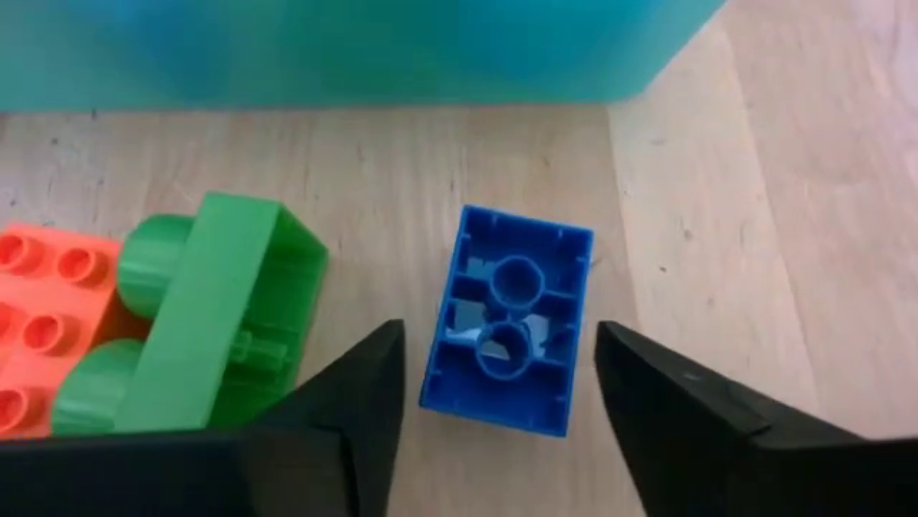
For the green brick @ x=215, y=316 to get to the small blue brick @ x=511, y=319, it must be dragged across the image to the right.
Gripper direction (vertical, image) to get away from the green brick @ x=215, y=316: down.
